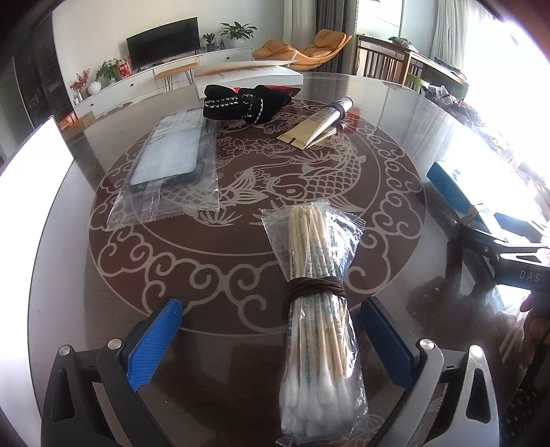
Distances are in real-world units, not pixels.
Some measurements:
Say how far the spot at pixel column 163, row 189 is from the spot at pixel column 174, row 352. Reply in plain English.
approx 0.120 m
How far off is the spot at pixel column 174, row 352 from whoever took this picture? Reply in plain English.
0.094 m or so.
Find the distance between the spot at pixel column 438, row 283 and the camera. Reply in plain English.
Close to 0.123 m.
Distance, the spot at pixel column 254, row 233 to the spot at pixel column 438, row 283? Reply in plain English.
Around 0.146 m.
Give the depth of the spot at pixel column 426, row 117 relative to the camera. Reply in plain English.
The depth is 0.320 m.
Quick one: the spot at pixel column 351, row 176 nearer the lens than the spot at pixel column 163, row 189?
no
